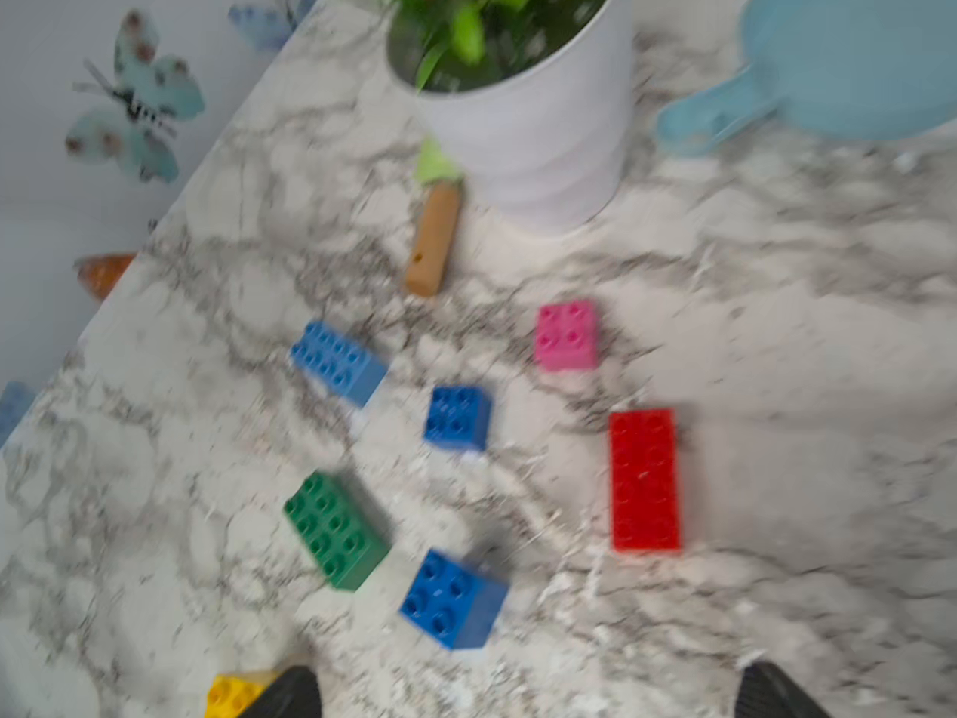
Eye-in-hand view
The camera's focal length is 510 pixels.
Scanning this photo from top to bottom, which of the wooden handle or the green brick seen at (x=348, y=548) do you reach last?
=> the green brick
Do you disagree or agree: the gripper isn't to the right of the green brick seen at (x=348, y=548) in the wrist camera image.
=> disagree
